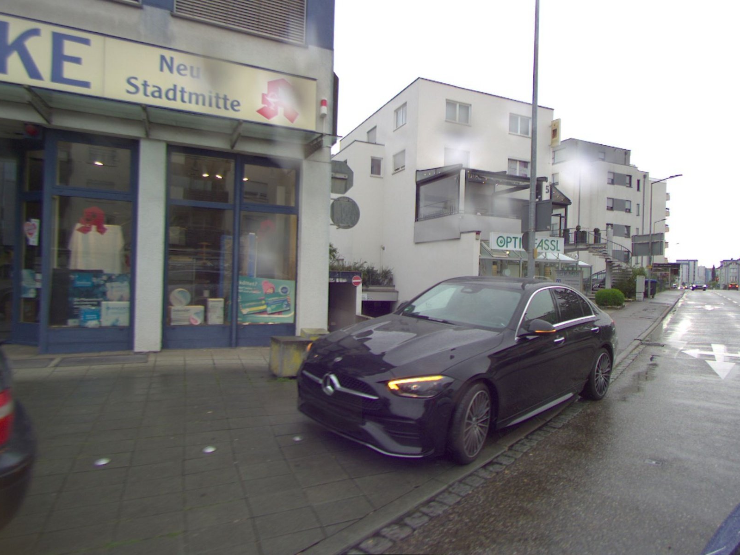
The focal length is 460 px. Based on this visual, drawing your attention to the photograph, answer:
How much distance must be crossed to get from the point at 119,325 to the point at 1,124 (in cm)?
312

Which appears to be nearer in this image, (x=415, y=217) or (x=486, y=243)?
(x=486, y=243)

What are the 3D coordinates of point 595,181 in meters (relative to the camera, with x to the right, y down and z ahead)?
(25.33, -10.29, 50.30)

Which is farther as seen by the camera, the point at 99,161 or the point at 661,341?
the point at 661,341

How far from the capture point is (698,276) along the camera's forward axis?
69826 mm

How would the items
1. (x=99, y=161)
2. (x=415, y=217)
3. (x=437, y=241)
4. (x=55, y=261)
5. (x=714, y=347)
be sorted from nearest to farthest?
(x=55, y=261) → (x=99, y=161) → (x=714, y=347) → (x=437, y=241) → (x=415, y=217)

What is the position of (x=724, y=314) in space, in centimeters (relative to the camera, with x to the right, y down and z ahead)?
(1478, 149, 1853)

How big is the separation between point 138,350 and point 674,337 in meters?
12.1

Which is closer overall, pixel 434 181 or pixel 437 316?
pixel 437 316

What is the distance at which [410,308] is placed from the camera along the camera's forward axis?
531 centimetres

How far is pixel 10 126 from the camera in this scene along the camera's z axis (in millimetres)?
6717

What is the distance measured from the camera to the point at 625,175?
51095mm

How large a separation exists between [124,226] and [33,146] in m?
1.69

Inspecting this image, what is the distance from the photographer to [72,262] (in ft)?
23.5

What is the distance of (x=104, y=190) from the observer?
679 centimetres

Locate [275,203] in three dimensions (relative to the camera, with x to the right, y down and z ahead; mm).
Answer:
(-1560, -1189, 7728)

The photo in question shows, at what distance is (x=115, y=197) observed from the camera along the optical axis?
6.85 meters

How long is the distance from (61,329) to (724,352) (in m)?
12.0

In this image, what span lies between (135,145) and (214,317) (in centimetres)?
275

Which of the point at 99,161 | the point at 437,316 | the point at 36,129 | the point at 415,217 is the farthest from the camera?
the point at 415,217

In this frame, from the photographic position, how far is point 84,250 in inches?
287

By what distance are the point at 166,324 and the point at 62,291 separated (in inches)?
57.7

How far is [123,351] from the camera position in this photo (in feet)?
22.5
